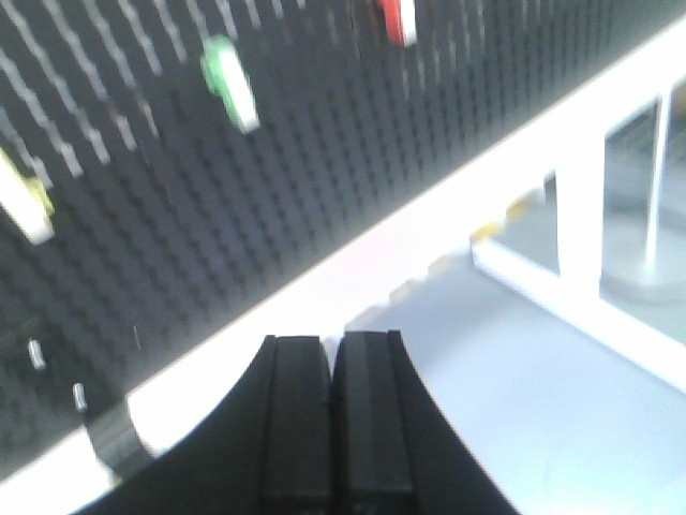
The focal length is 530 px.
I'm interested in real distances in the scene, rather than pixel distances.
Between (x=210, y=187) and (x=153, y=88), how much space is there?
7.0cm

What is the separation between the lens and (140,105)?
294 millimetres

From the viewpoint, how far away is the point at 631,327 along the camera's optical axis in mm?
1211

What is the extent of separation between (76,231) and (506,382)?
44.21 inches

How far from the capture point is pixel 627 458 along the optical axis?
1025mm

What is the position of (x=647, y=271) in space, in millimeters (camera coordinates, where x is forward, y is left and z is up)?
(1319, -786, -93)

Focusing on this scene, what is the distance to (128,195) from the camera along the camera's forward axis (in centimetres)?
31.1

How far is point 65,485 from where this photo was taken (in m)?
0.350

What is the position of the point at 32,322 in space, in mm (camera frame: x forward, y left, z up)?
(313, 175, -52)

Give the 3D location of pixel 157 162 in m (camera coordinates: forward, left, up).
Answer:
(0.312, 0.102, 0.042)

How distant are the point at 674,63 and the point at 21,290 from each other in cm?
61.6

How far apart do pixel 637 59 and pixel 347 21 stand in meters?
0.357

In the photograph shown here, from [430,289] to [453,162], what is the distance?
109.0 centimetres

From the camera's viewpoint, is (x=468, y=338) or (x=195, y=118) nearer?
(x=195, y=118)

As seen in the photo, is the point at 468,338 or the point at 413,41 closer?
the point at 413,41

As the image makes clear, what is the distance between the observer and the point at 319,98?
1.167ft

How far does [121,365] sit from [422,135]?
28.1 centimetres

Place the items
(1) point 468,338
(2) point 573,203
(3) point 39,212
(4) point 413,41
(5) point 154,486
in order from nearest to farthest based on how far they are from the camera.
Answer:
(5) point 154,486 < (3) point 39,212 < (4) point 413,41 < (2) point 573,203 < (1) point 468,338

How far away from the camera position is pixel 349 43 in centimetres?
35.2

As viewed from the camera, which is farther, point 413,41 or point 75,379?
point 413,41

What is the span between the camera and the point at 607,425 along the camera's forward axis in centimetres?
108.5

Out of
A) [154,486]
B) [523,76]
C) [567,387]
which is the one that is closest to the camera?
[154,486]

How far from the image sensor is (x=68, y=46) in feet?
0.870
